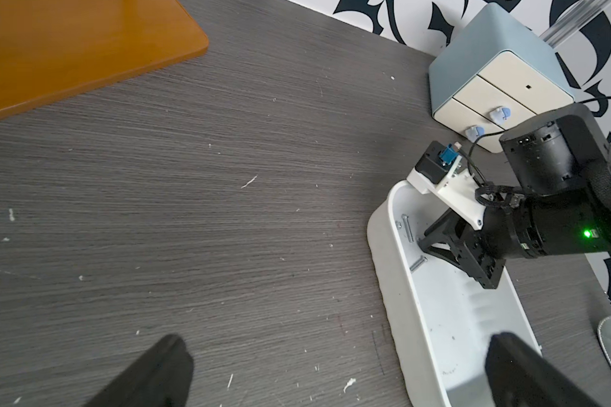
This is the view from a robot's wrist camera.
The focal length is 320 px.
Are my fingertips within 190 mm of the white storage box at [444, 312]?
no
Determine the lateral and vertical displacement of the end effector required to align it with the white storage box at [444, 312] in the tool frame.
right 141 mm / down 238 mm
